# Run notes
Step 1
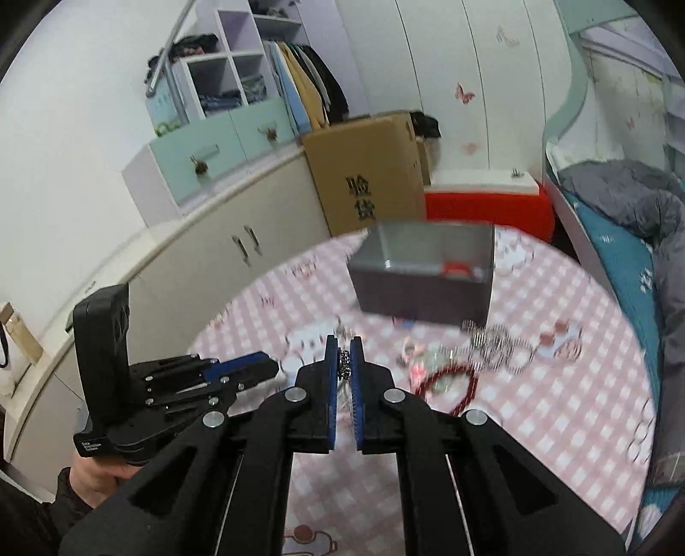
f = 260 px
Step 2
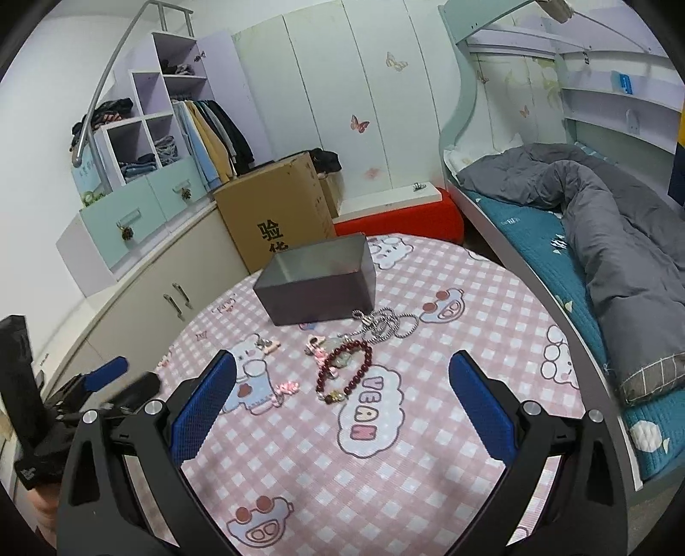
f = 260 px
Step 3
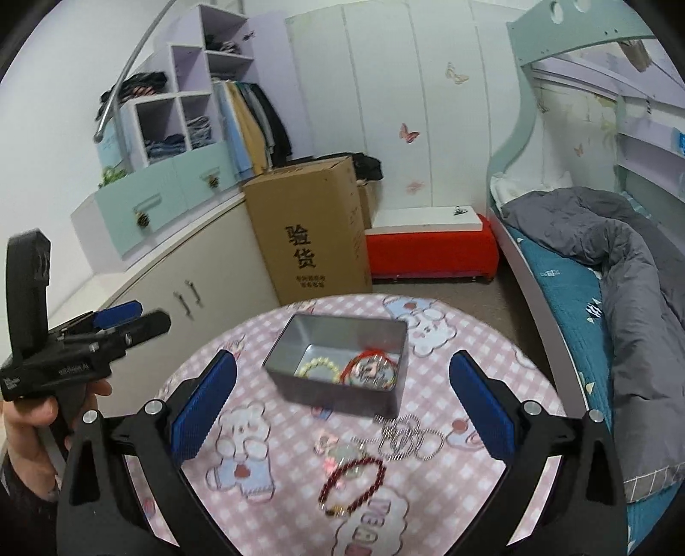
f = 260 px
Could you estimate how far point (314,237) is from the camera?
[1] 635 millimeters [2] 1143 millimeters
[2]
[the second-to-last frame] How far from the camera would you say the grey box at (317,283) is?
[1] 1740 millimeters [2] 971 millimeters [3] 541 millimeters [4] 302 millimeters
[4]
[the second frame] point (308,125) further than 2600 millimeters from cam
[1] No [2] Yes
[1]
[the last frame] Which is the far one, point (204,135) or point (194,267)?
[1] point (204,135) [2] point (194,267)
[1]
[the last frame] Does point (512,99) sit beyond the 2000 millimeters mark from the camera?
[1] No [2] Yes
[1]
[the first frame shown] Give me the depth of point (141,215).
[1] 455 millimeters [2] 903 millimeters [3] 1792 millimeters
[2]
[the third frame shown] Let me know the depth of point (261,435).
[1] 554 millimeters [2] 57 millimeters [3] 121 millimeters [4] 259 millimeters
[4]
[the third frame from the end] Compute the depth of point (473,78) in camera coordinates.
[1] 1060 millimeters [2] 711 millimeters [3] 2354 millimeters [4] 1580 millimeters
[1]
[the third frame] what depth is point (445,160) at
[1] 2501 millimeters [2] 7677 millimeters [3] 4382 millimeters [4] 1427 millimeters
[4]
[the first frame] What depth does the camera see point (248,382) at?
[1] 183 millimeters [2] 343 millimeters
[1]
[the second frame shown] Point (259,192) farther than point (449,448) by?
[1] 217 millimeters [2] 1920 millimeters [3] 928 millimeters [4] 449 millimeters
[3]
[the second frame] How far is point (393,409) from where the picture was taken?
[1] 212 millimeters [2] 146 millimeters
[1]
